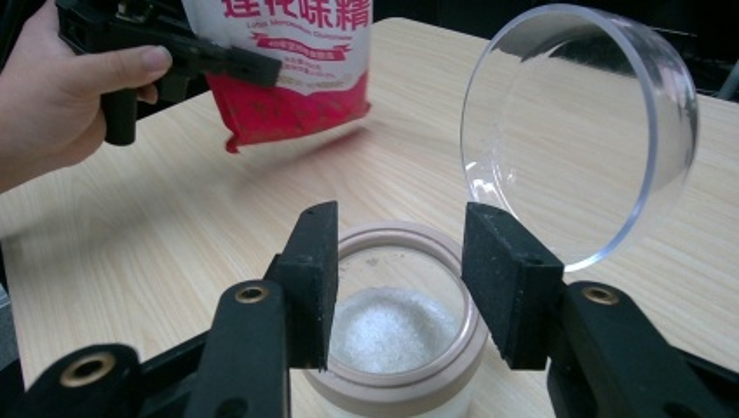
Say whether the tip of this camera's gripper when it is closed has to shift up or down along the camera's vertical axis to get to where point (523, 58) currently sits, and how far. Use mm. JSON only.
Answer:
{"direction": "up", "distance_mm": 59}

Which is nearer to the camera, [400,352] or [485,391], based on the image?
[400,352]

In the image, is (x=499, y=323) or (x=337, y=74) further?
(x=337, y=74)

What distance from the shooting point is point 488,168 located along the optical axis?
15.4 cm

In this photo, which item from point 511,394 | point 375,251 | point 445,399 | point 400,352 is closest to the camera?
point 445,399

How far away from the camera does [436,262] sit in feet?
0.539

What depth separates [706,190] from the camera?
0.294 meters

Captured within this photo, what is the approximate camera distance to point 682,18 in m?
1.613

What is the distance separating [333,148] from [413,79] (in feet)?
0.541

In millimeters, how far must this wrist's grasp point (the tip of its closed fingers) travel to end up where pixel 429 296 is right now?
65

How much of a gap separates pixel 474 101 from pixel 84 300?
0.296 metres

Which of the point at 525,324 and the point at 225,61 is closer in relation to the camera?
the point at 525,324

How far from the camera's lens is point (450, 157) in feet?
1.156

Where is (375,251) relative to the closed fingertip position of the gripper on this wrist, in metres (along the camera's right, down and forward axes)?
(-0.006, 0.013, 0.062)

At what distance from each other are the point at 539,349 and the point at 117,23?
0.936 feet

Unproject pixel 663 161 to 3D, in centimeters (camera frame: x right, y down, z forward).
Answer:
(6.6, -1.1, 8.4)

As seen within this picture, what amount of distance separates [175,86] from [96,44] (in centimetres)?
5.1

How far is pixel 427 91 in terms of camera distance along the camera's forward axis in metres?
0.446

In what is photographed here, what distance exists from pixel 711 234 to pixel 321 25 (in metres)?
0.317

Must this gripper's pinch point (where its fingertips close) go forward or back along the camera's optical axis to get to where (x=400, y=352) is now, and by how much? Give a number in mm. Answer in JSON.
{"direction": "forward", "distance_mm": 41}

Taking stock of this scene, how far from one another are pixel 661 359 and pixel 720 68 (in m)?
2.115

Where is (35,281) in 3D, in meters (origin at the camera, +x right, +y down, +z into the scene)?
(-0.255, 0.056, 0.288)

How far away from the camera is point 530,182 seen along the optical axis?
0.149 metres

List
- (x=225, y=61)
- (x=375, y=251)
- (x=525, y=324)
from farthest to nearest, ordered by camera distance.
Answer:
(x=225, y=61) > (x=375, y=251) > (x=525, y=324)

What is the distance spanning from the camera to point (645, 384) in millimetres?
49

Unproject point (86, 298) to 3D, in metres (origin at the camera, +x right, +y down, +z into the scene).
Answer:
(-0.205, 0.066, 0.273)

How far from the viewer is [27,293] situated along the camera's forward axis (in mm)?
281
